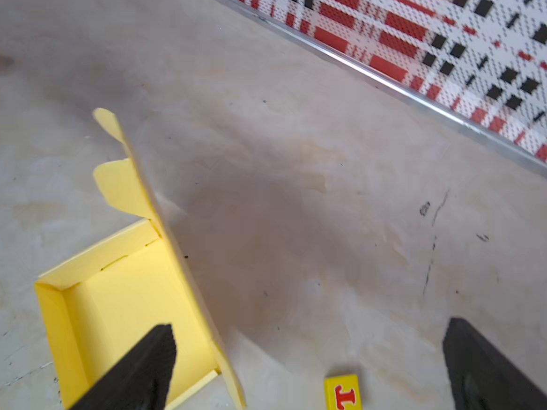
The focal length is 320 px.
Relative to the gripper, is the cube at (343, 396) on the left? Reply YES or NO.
NO
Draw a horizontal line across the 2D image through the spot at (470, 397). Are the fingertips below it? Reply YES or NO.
NO
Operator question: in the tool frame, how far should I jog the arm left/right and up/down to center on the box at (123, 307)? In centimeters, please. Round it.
18 centimeters left and 17 centimeters down
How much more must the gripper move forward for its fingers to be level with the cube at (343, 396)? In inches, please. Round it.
4 inches
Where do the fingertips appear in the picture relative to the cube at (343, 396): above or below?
above
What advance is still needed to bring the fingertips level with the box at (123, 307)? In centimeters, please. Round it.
16 centimeters
